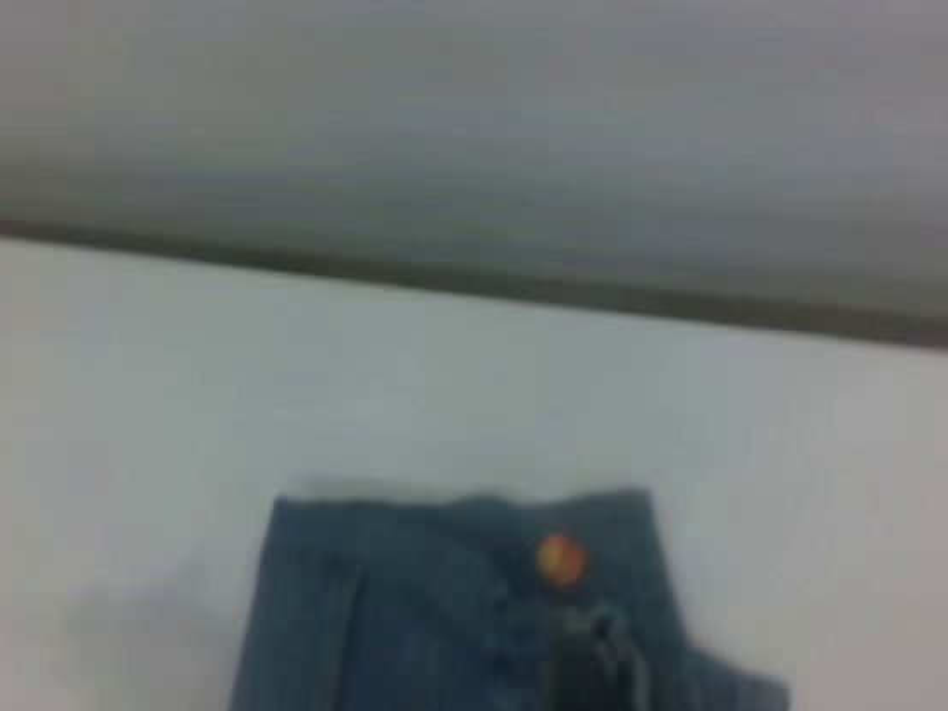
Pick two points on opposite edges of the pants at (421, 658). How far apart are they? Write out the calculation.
Physical size ≈ 25.5 cm
Edges: (241, 658), (716, 658)
Apparent size = 716 − 241 = 475 px
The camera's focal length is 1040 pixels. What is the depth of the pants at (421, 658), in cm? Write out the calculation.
Distance = focal length × physical size ÷ apparent size = 1040 × 25.5 ÷ 475 = 55.8 cm
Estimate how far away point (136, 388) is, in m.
0.726
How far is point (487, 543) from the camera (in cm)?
59.1
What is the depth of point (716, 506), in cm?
59.2
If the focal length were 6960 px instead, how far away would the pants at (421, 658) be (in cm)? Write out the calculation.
Distance = focal length × physical size ÷ apparent size = 6960 × 25.5 ÷ 475 = 373.6 cm
